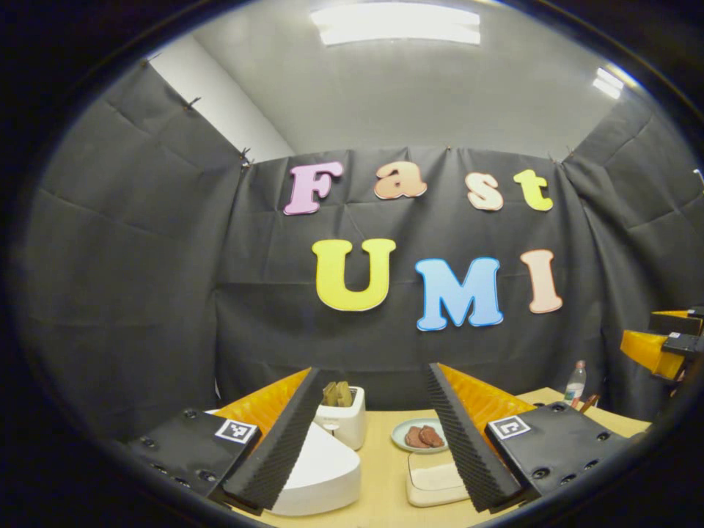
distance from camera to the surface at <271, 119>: 240.9 cm.
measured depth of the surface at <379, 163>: 105.7 cm.
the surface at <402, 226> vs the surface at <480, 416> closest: The surface at <480, 416>.
